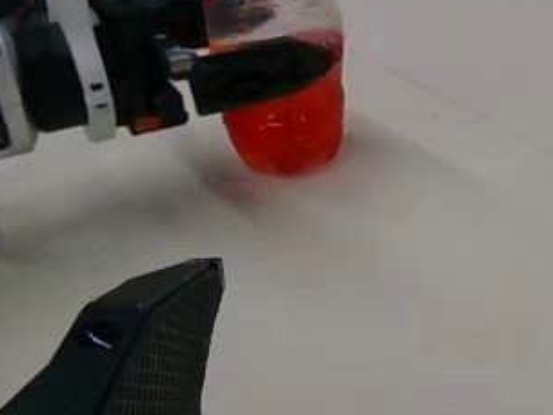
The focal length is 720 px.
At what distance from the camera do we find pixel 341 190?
0.391 metres

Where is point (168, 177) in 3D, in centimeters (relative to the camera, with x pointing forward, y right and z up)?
(42.7, -6.1, 1.7)

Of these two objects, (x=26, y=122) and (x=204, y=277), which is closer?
(x=204, y=277)

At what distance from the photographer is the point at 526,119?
1.411ft

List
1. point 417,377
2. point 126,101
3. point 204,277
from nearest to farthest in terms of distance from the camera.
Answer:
point 204,277, point 417,377, point 126,101

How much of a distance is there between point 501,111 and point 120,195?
23.5 cm

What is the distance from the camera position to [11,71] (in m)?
0.327

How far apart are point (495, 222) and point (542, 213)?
0.025 m

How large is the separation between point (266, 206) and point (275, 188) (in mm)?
18

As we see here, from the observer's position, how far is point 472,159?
400 millimetres

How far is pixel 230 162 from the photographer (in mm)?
433

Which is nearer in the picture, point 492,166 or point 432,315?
point 432,315

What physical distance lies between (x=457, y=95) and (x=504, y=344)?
0.236 m

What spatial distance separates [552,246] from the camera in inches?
12.67

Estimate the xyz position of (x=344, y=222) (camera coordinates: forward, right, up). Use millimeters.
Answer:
(364, 35, -8)

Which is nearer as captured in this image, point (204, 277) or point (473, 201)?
point (204, 277)

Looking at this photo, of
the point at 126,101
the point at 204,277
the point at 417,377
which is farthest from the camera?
the point at 126,101

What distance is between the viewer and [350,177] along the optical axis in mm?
401

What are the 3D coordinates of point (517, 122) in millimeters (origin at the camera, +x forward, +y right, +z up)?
(427, 148, 52)

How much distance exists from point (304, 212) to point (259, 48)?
0.283 feet

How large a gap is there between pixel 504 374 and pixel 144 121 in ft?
0.677

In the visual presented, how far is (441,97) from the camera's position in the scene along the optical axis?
1.547ft

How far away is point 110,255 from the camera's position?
36.9 cm
